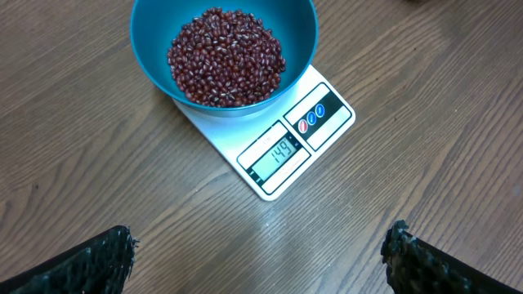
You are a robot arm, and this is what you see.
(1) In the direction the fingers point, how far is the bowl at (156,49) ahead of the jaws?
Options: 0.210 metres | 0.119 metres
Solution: 0.210 metres
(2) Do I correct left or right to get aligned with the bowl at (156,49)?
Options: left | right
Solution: left
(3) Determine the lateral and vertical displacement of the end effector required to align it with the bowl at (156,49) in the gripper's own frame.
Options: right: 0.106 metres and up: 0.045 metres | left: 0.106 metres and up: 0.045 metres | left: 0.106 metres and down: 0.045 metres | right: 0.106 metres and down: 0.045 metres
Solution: left: 0.106 metres and up: 0.045 metres
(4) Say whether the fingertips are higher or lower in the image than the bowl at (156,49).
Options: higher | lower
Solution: lower
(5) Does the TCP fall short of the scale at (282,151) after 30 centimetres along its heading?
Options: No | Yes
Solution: No
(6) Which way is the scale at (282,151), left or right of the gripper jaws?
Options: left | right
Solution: right
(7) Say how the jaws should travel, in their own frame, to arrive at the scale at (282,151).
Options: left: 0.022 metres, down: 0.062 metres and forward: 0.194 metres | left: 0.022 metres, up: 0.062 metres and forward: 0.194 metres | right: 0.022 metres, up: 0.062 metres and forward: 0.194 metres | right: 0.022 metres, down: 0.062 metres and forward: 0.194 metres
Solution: right: 0.022 metres, down: 0.062 metres and forward: 0.194 metres
